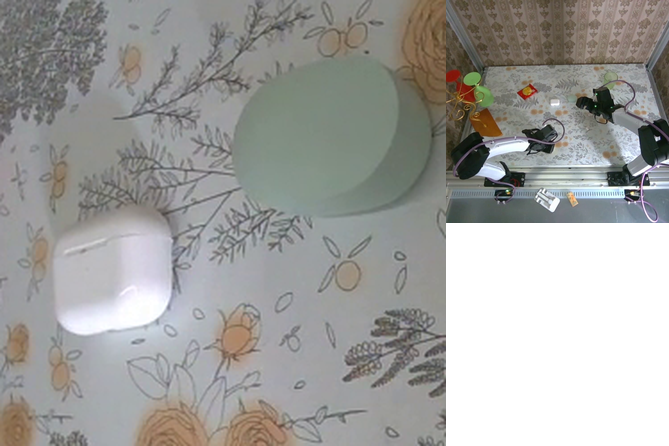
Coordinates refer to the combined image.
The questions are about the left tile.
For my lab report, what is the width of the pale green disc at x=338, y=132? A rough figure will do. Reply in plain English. The span of the pale green disc at x=338, y=132 from edge to edge is 6 centimeters.
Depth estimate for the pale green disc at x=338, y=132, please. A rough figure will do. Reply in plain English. From where the picture was taken, the pale green disc at x=338, y=132 is about 19 centimeters away.
